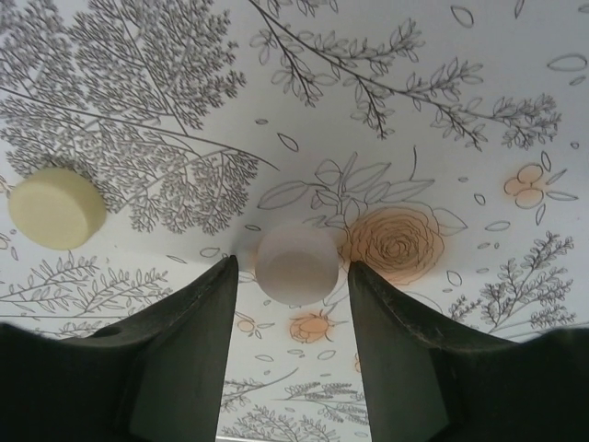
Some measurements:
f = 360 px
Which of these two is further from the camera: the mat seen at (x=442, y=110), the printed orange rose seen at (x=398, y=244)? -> the printed orange rose
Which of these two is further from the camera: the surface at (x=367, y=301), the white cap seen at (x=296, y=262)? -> the white cap seen at (x=296, y=262)
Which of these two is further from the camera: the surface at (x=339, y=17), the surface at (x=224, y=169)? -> the surface at (x=224, y=169)
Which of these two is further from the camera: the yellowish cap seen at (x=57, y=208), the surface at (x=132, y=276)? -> the surface at (x=132, y=276)
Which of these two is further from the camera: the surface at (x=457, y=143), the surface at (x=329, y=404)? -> the surface at (x=329, y=404)
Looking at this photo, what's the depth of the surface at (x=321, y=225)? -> 14.0 cm
